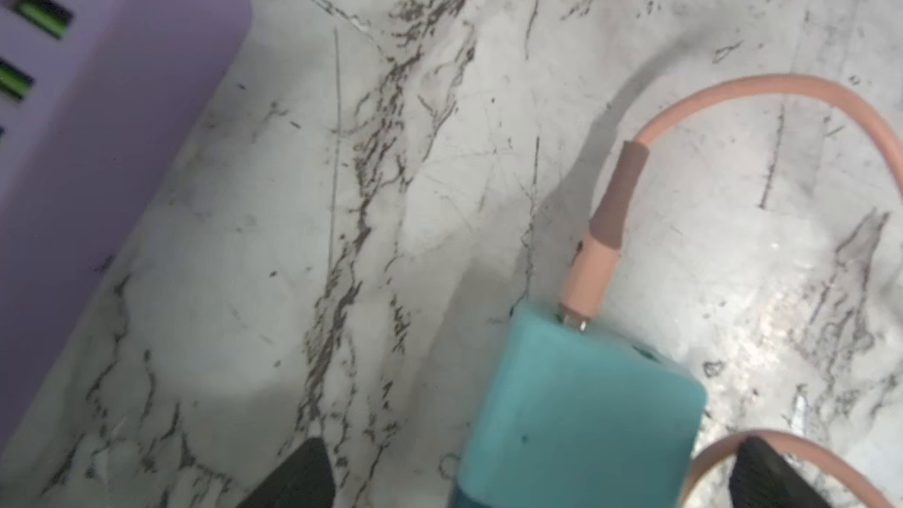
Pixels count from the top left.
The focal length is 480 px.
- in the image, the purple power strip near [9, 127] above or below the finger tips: above
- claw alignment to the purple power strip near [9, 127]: left by 3.3 inches, up by 2.4 inches
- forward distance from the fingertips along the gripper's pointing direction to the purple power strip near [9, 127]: 0.5 inches
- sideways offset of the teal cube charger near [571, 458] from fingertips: right by 0.3 inches
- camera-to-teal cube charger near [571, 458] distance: 3.3 inches
